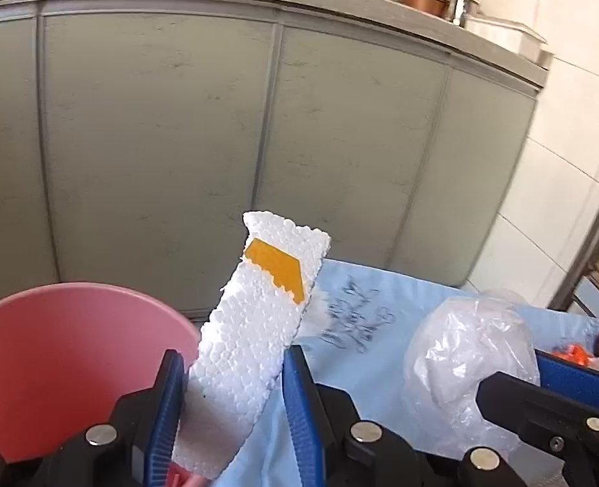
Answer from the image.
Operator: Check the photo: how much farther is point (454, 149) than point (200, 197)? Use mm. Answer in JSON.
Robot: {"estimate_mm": 171}
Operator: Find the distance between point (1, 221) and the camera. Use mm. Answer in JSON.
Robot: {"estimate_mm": 585}
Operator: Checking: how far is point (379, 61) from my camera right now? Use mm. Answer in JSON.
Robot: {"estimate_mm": 706}
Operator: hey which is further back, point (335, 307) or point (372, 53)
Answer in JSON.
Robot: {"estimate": "point (372, 53)"}
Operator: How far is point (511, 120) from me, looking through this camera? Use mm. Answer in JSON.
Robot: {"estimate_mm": 923}
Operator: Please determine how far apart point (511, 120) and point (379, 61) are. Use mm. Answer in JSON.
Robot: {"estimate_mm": 467}
